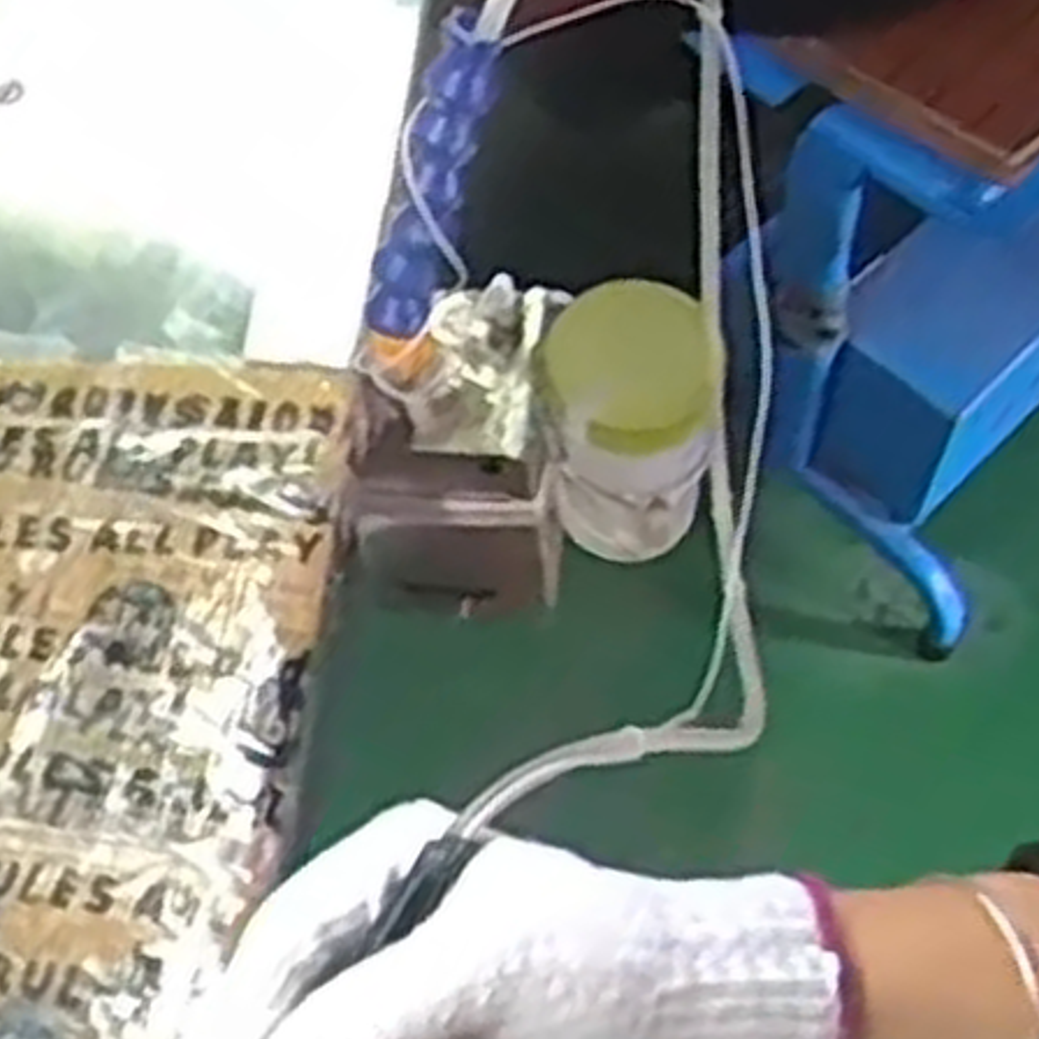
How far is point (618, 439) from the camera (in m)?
0.717
